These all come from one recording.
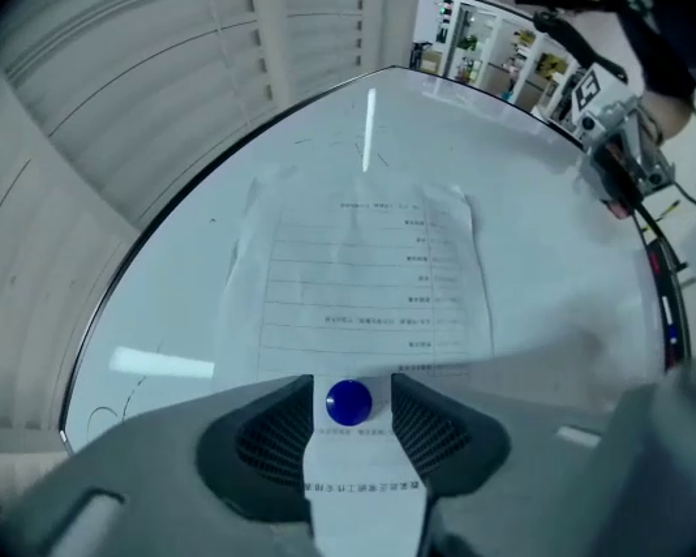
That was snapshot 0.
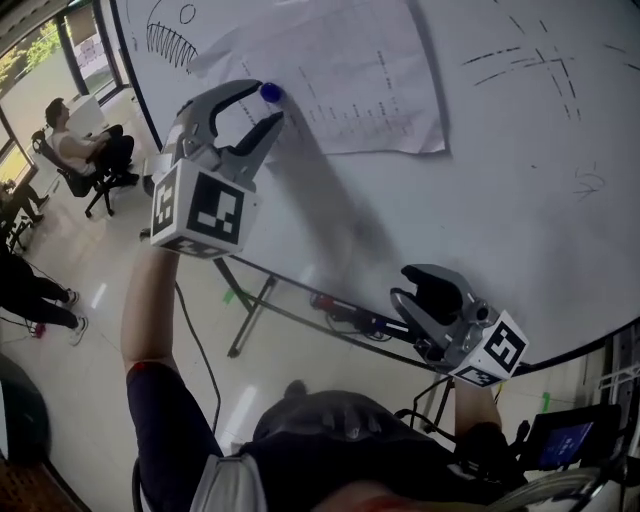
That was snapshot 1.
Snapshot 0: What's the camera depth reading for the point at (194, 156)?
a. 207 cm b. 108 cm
b

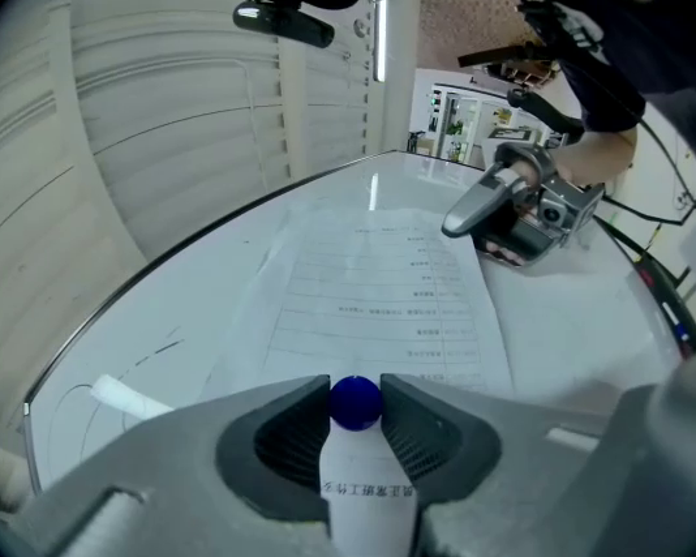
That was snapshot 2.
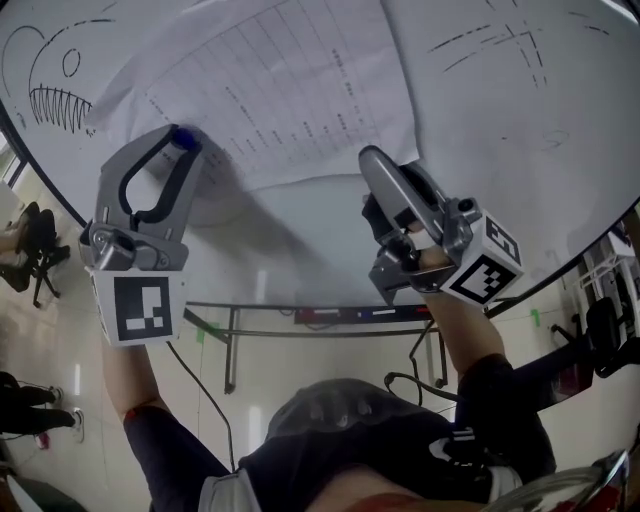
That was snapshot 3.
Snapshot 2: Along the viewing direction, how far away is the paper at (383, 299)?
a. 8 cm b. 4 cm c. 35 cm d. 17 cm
d

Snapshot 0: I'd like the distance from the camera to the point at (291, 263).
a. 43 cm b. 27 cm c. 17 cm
c

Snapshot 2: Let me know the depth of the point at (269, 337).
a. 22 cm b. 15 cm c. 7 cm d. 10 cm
b

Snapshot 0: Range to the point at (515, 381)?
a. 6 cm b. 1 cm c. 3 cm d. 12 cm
d

